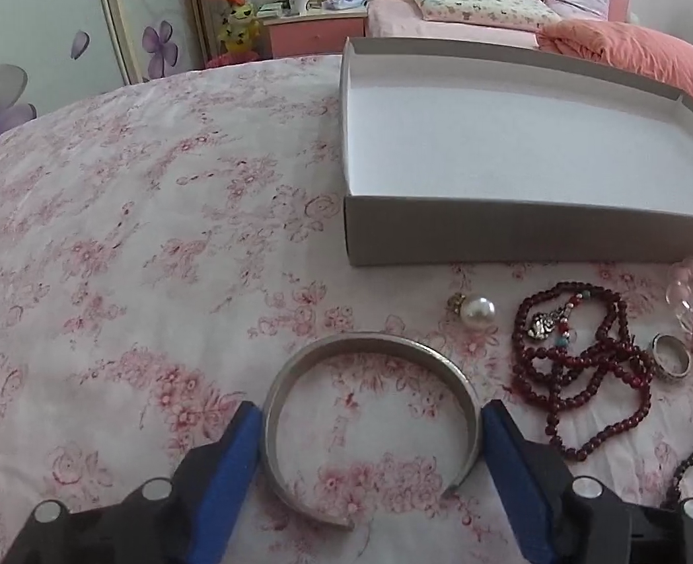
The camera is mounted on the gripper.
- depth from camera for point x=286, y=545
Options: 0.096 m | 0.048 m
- 0.096 m
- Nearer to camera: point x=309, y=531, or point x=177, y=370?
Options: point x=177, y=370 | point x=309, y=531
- point x=309, y=531
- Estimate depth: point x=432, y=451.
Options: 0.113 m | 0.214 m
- 0.113 m
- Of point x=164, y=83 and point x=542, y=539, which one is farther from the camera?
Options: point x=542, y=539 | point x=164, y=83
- point x=164, y=83
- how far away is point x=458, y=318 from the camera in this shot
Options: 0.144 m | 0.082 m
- 0.144 m
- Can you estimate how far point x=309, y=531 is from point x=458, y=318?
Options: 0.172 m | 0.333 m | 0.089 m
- 0.089 m
